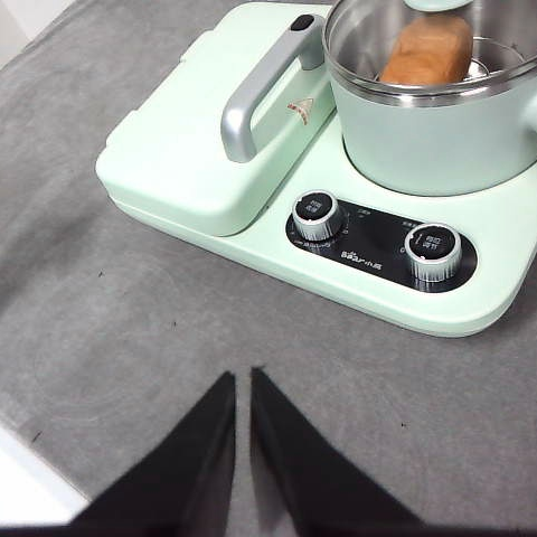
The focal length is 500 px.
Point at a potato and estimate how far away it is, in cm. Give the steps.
Position in the image: (424, 53)
Opposite edges: (393, 50), (472, 50)
Size in the image = 472 − 393 = 79 px
Real size ≈ 5.5 cm
Depth = focal length × real size ÷ size in the image = 500 × 5.5 ÷ 79 = 34.8 cm
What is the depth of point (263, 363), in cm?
38.7
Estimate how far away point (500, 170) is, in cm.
33.3
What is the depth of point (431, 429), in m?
0.324
